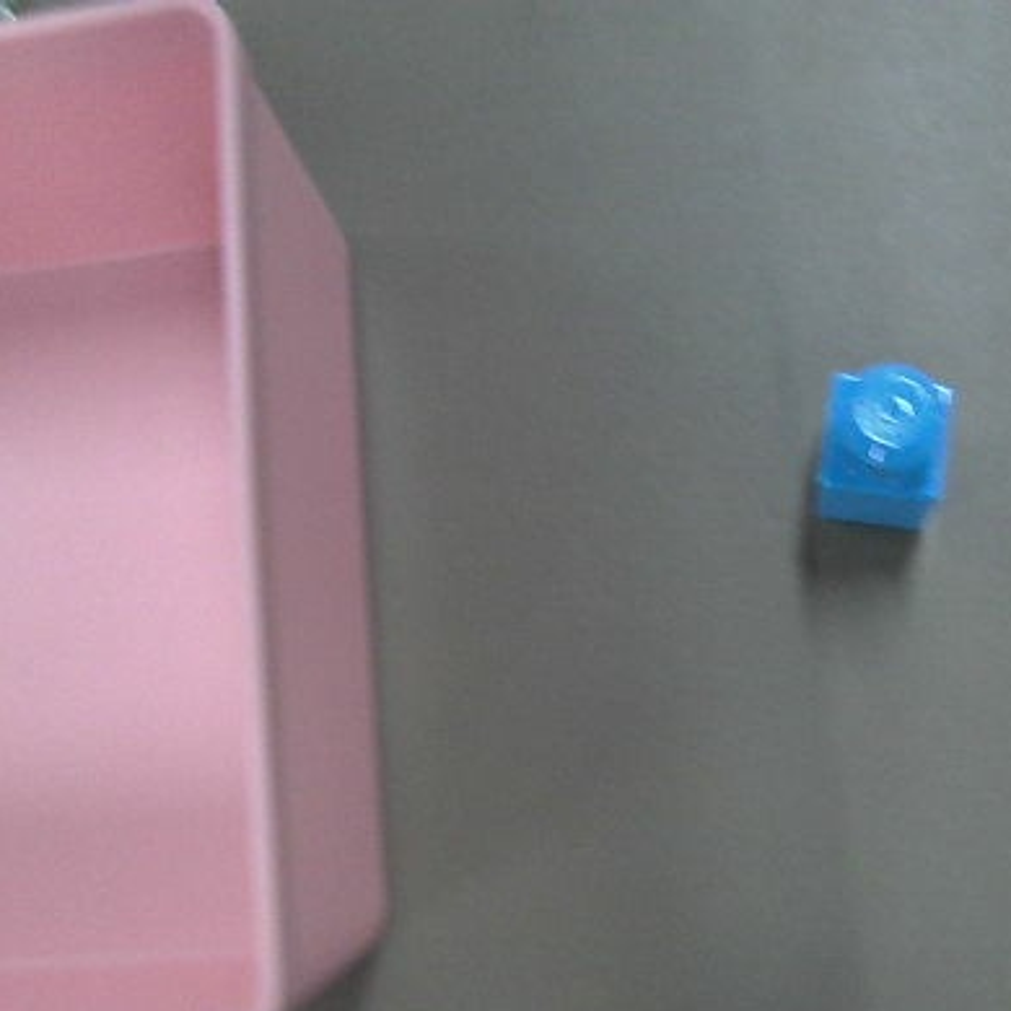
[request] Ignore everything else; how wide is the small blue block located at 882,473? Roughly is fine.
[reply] 3 cm
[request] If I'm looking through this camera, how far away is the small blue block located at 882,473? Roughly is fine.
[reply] 31 cm
